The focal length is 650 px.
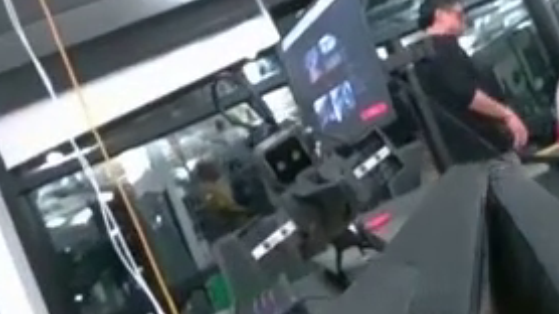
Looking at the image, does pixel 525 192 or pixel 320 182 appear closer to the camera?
pixel 525 192

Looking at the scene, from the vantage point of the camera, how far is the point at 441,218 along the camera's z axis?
3.20 inches

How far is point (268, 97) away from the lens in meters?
3.952

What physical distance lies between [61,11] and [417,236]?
4.152 m

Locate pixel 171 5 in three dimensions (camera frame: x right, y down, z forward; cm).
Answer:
(-60.9, -88.8, 390.9)

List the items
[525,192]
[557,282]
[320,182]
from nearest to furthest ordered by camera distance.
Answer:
[557,282]
[525,192]
[320,182]

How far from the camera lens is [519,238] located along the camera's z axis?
75 mm

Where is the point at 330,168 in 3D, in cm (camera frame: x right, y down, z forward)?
(5.1, 1.0, 64.1)

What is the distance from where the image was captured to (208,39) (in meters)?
3.942

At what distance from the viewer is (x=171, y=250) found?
3974mm

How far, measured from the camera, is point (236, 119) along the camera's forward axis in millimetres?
3964

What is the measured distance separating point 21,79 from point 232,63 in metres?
1.157

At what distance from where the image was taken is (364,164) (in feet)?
2.195

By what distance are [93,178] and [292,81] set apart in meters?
2.535

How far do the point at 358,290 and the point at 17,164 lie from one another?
4191mm

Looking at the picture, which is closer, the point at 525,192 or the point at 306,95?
the point at 525,192

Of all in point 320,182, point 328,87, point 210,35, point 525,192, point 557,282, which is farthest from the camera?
point 210,35

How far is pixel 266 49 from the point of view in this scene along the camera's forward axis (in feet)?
12.901

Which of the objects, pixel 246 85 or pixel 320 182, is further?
pixel 246 85

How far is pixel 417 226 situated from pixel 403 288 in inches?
0.65

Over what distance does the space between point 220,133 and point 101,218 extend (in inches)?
31.11

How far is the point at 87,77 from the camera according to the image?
156.74 inches

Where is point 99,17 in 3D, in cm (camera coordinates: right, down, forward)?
(-100.6, -81.0, 393.6)
